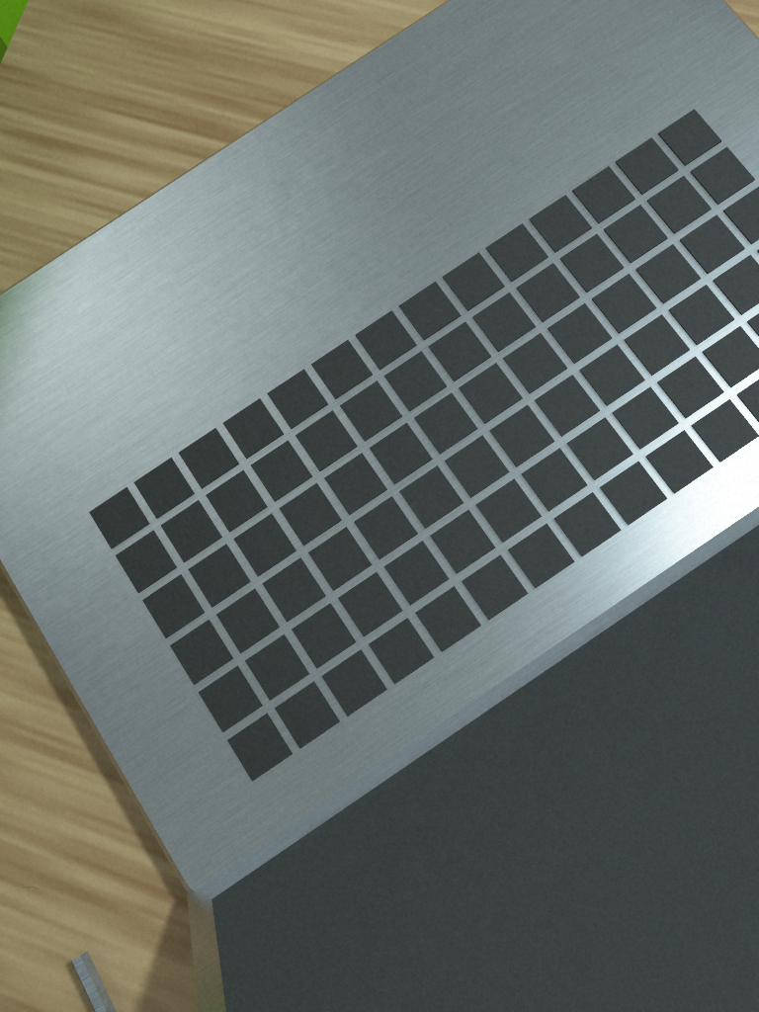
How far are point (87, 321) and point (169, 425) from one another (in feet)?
0.173

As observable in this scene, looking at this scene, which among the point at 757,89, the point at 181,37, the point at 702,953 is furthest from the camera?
the point at 181,37

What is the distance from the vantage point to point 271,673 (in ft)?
1.175

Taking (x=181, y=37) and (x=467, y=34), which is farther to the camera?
(x=181, y=37)

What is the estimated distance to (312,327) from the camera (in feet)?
1.260

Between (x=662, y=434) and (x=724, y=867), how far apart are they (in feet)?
0.532

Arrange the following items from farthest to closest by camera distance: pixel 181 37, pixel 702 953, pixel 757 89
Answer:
pixel 181 37 → pixel 757 89 → pixel 702 953

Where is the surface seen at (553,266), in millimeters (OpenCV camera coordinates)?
(62, -86, 379)

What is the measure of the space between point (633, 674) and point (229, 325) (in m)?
0.189

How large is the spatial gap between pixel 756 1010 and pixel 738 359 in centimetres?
22.1

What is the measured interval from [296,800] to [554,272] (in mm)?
203

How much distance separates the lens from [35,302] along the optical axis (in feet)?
1.303

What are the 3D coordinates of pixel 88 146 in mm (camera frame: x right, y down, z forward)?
(-116, -143, 423)

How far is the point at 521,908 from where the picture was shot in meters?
0.265

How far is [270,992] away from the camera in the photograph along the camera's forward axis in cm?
28.8

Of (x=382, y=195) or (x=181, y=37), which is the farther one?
(x=181, y=37)

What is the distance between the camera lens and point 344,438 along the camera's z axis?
0.373 metres

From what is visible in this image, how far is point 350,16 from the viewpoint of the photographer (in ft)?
1.389

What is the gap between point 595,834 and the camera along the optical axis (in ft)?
0.892

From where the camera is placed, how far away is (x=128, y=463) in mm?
380

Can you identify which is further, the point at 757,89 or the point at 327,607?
the point at 757,89

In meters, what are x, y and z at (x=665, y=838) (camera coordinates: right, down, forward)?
(0.070, 0.081, 0.258)

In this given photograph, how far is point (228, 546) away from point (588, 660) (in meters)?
0.129
